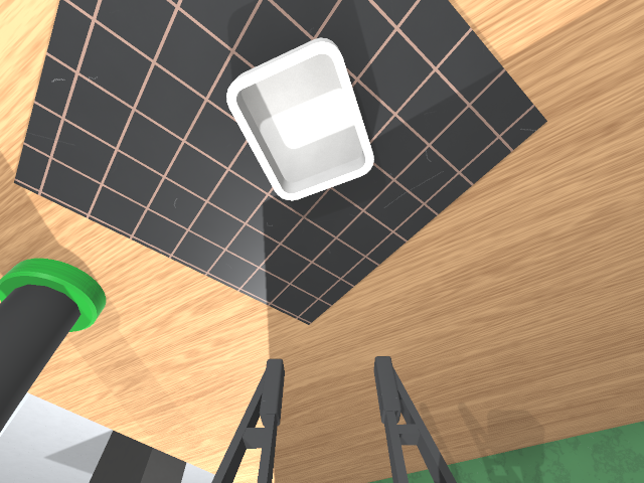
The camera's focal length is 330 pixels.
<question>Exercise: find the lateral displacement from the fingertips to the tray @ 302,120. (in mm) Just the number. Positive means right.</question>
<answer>-16</answer>
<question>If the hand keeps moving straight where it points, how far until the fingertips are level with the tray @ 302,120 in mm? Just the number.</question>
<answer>179</answer>
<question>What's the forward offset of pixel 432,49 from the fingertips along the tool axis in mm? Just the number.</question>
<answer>182</answer>
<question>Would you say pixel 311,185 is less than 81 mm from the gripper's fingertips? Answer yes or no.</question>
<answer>No.</answer>
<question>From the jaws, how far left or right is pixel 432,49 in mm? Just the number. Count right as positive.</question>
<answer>72</answer>
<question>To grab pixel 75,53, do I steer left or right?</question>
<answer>left</answer>
